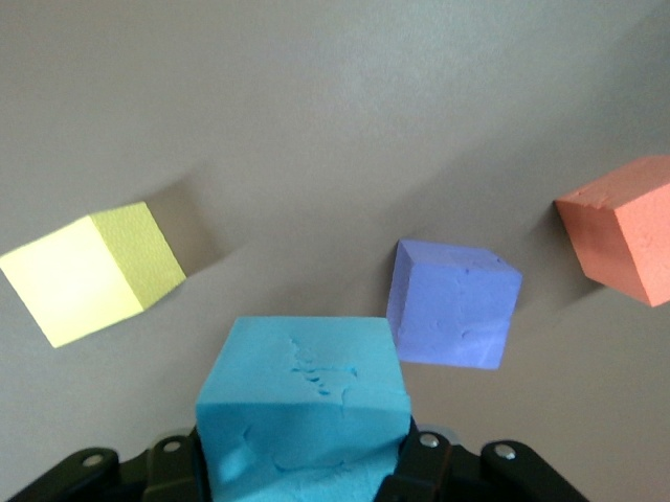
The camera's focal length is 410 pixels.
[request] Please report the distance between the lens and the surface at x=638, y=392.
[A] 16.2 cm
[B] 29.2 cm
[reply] [B] 29.2 cm
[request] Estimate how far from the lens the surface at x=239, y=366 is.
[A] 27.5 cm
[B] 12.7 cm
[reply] [B] 12.7 cm
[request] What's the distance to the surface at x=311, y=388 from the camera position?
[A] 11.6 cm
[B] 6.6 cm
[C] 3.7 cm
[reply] [A] 11.6 cm
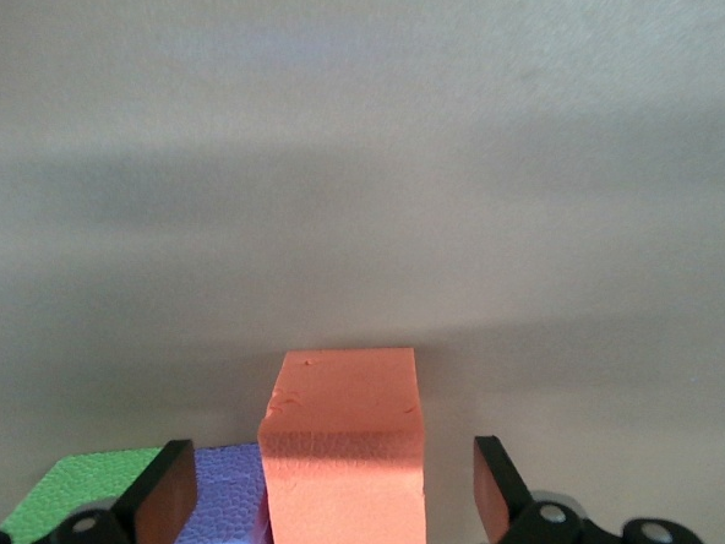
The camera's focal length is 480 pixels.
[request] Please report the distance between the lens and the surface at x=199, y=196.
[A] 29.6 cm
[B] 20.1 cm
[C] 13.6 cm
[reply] [B] 20.1 cm
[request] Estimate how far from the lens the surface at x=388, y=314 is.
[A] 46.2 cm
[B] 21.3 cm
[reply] [B] 21.3 cm
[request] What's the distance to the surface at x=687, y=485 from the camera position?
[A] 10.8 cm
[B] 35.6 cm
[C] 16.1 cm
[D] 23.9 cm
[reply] [D] 23.9 cm
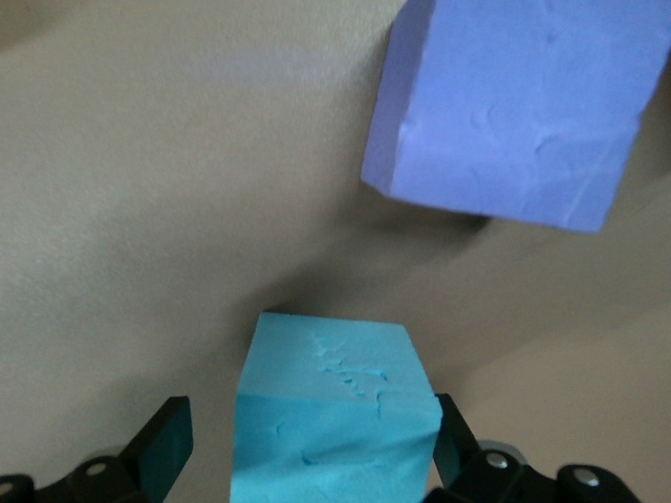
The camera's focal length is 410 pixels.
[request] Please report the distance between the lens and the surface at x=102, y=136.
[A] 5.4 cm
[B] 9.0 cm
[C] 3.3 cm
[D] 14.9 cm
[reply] [D] 14.9 cm
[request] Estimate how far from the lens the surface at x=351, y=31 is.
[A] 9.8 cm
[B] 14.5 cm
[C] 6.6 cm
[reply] [B] 14.5 cm
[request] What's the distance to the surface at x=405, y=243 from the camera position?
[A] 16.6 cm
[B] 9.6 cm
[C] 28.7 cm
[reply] [A] 16.6 cm
